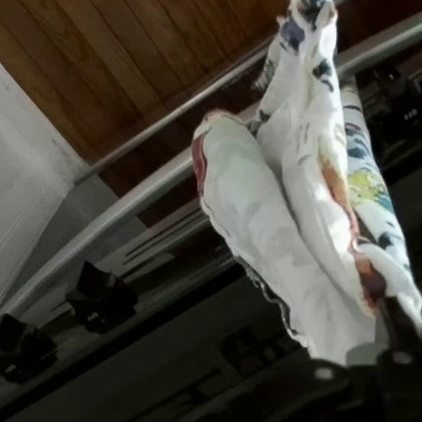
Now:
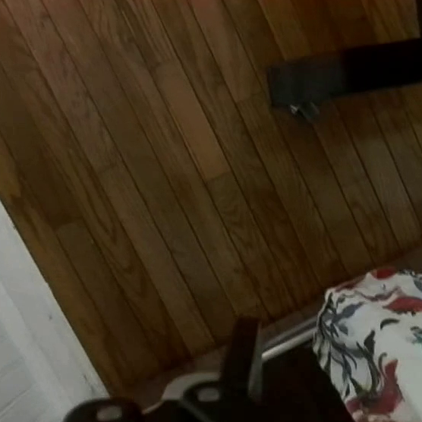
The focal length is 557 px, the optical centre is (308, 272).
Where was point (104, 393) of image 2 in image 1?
[74, 155]
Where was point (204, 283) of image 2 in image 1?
[138, 42]
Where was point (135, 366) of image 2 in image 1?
[95, 126]
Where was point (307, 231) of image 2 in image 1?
out of view
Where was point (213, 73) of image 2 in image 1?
out of view
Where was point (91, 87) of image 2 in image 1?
out of view
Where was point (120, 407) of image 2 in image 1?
on the gripper
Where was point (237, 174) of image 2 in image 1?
out of view
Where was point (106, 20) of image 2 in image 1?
out of view
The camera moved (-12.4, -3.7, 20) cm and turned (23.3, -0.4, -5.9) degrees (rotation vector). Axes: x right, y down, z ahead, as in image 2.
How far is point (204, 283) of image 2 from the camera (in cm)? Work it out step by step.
Match in image 1: (138, 42)
Lens distortion: small
Corrected for the turn = (138, 42) rotated by (-23.3, 0.4, 5.9) degrees = (167, 266)
Parallax in x = 167 - 204 = -37 px
Pixels from centre = 167 - 308 = -141 px
Depth = (focal length × move right - pixels from centre × move ahead) / parallax = (557 × (-12.4) - (-141) × 20) / (-37) = (-6906.8 - (-2820)) / (-37) = -4086.8 / (-37) = 110.5 cm
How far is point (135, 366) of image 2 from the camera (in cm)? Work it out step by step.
Match in image 1: (95, 126)
Lens distortion: small
Corrected for the turn = (95, 126) rotated by (-23.3, 0.4, 5.9) degrees = (110, 336)
Parallax in y = 336 - 366 = -30 px
Pixels from centre = 336 - 272 = 64 px
Depth = (focal length × move down - pixels from centre × move ahead) / parallax = (557 × (-3.7) - 64 × 20) / (-30) = (-2060.9 - 1280) / (-30) = -3340.9 / (-30) = 111.4 cm
